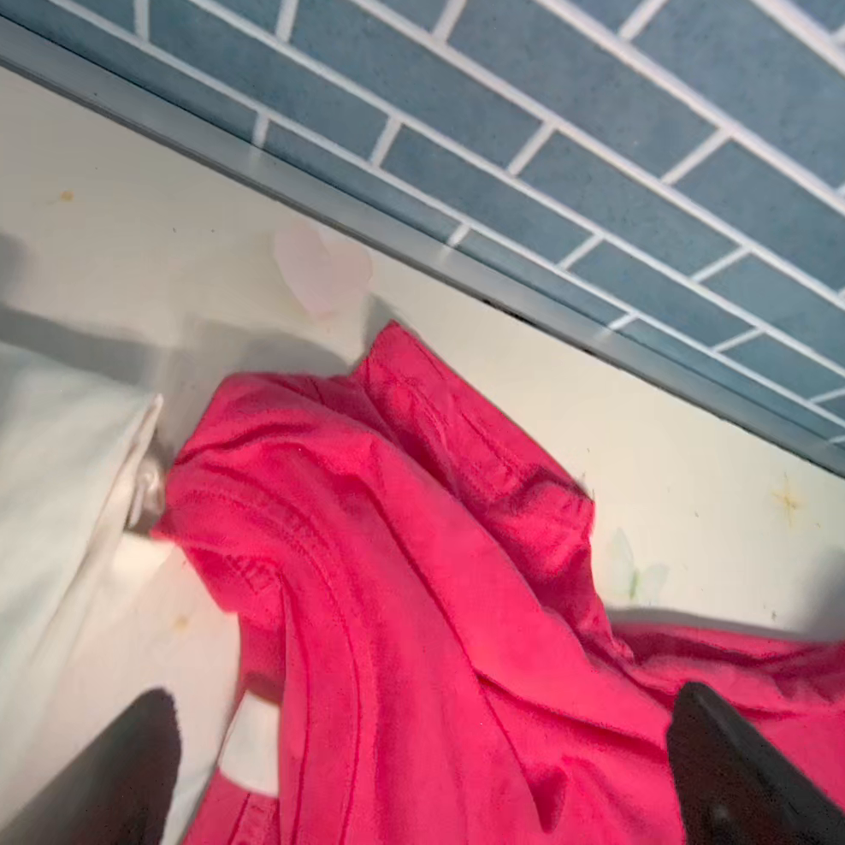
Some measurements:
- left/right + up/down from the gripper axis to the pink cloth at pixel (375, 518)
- left: 0.7 in; down: 3.0 in
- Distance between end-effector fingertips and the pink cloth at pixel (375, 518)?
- approx 6.2 in
